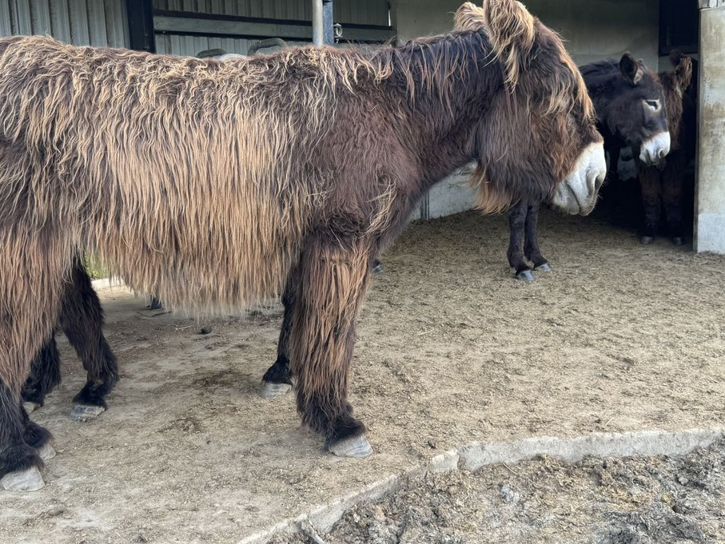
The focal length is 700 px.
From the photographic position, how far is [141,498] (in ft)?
9.21

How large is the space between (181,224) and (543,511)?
1.84m

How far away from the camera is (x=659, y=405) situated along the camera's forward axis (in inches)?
144

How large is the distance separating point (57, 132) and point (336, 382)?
1.55 metres

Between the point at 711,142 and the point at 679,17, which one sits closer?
the point at 711,142

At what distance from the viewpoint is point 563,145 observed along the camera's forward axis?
122 inches

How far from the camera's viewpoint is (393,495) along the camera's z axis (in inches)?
114

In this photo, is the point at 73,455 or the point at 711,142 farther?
the point at 711,142

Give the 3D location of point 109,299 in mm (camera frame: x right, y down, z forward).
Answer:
(-2278, 251, 6237)

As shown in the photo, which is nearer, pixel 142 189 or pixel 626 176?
pixel 142 189

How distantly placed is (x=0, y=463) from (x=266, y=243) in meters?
1.43

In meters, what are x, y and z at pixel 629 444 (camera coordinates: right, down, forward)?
(1.21, 0.78, 3.28)

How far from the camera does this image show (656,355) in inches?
176

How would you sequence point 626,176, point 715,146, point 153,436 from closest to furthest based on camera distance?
1. point 153,436
2. point 715,146
3. point 626,176

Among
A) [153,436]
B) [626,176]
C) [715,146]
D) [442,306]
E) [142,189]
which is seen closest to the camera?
[142,189]

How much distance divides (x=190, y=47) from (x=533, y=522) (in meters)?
6.93

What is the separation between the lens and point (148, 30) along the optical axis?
7.59m

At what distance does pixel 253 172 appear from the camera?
2.85 metres

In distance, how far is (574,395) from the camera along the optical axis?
384cm

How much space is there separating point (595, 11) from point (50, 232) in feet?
33.9

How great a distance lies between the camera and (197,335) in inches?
200

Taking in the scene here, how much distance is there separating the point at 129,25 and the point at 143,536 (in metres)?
6.48

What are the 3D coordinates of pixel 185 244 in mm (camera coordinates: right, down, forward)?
(-729, -112, 2853)
